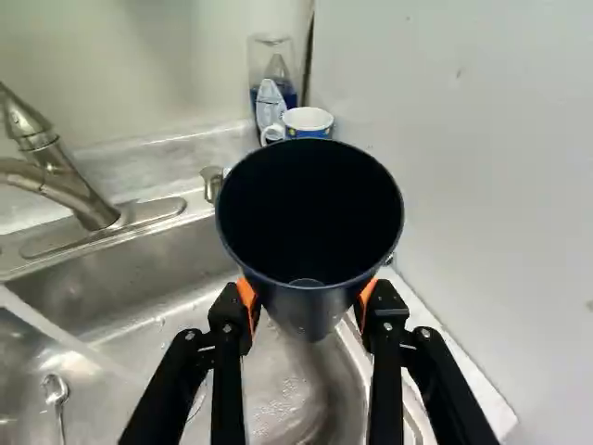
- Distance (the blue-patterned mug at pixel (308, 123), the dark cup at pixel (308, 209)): 28.4 centimeters
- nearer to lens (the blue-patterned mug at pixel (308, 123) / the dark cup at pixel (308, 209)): the dark cup
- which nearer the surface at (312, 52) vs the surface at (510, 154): the surface at (510, 154)
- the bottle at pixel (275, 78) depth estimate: 39.4 centimeters
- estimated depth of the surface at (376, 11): 25.4 centimeters
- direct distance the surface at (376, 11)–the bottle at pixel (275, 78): 19.6 centimeters
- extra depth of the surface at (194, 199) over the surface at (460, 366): 16.8 centimeters
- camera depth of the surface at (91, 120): 35.9 centimeters
